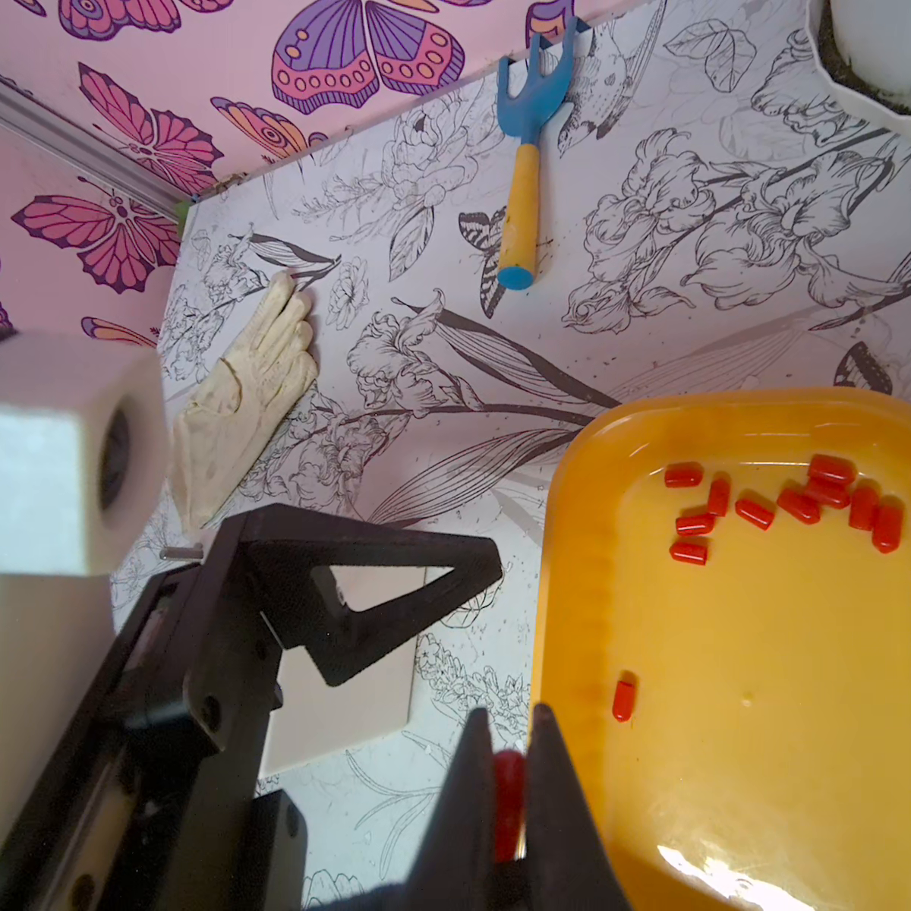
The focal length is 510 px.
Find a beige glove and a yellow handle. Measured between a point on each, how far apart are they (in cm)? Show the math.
Beige glove: at (265, 371), depth ≈ 49.9 cm
Yellow handle: at (523, 210), depth ≈ 35.3 cm
Difference in the image plane ≈ 26.0 cm
Depth difference = 49.9 − 35.3 = 14.6 cm
Distance = √(difference in the image plane² + depth difference²) = √(26.0² + 14.6²) = 29.8 cm
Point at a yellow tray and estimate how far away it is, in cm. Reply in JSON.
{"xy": [811, 773], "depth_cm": 22.7}
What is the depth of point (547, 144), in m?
0.381
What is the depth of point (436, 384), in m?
0.392
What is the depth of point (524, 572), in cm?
32.2
